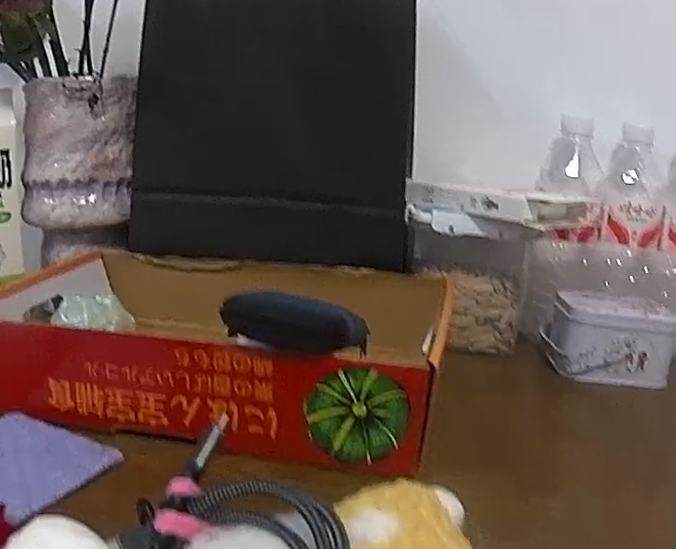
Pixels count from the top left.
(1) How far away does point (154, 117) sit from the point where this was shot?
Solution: Roughly 24.8in
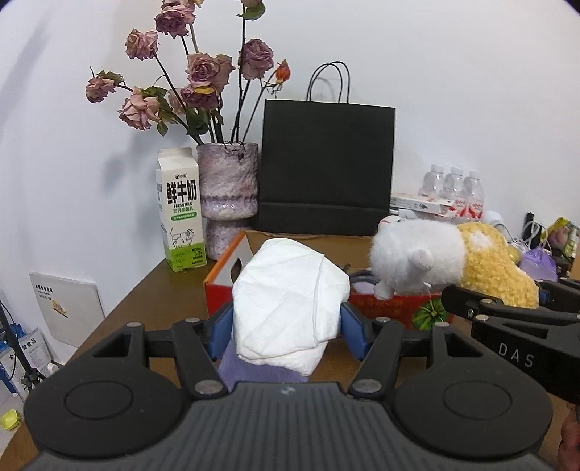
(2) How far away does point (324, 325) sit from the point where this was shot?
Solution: Roughly 5.5in
